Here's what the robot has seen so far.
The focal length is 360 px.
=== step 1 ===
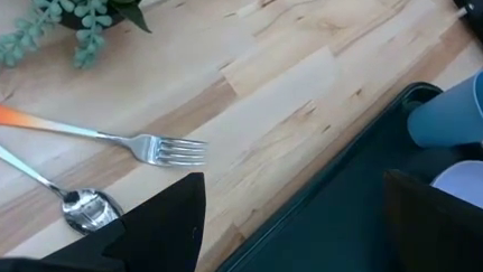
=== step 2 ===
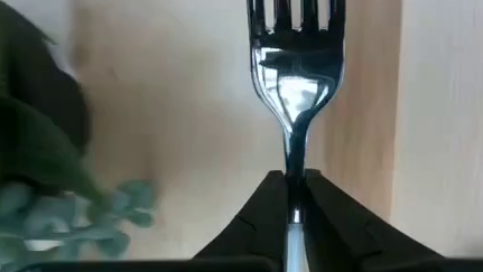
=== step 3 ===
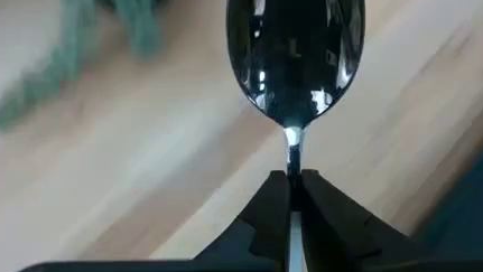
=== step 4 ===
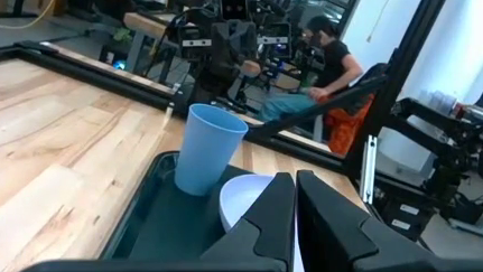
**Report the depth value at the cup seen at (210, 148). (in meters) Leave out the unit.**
0.467

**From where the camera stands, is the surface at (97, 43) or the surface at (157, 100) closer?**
surface at (157, 100)

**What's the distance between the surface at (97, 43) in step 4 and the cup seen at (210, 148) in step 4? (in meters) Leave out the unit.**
4.127

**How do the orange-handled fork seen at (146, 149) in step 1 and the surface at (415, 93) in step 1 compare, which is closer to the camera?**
orange-handled fork seen at (146, 149) in step 1

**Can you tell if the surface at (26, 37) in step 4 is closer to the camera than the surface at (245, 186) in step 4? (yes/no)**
no

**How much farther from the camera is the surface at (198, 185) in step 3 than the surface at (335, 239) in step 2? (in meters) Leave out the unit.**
0.175

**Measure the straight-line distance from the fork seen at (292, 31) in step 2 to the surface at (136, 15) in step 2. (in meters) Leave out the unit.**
0.079

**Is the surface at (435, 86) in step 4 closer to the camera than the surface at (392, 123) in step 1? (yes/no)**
no

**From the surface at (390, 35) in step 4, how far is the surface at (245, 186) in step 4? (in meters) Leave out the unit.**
4.484

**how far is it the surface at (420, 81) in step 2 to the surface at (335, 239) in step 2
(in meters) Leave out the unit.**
0.091

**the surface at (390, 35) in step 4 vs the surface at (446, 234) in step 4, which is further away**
surface at (390, 35) in step 4

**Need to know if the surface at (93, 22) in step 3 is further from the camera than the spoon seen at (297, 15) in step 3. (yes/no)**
yes

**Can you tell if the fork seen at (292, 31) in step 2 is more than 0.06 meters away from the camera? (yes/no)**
yes

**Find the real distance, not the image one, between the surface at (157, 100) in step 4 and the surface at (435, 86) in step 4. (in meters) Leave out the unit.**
3.925

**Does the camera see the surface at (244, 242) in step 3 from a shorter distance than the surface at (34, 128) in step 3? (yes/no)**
yes

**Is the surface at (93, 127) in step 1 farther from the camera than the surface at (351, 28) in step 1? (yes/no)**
no

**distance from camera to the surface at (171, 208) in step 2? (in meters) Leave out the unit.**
0.158

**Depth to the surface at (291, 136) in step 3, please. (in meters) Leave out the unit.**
0.103

